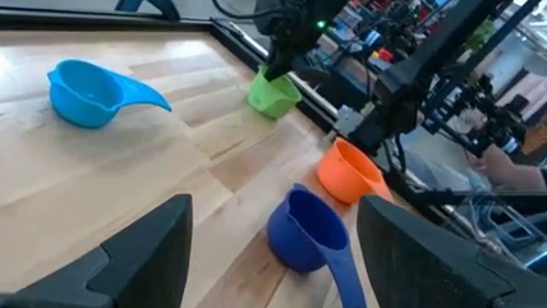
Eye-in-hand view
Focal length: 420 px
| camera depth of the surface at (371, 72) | 182.7 cm |
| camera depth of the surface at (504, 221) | 73.4 cm |
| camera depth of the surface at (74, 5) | 248.9 cm |
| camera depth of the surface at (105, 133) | 37.7 cm |
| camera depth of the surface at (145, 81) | 49.7 cm |
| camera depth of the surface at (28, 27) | 41.6 cm |
